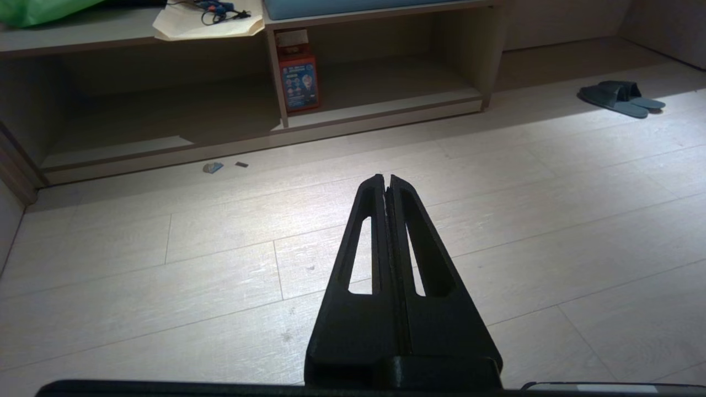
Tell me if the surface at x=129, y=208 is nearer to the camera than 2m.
Yes.
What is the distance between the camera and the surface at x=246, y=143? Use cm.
125.7cm.
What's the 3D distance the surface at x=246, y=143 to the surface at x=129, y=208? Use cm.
41.7cm.
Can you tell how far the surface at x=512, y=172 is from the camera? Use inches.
47.0in.
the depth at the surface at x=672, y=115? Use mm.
1442mm.
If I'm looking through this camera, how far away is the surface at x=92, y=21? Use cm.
106.4cm.
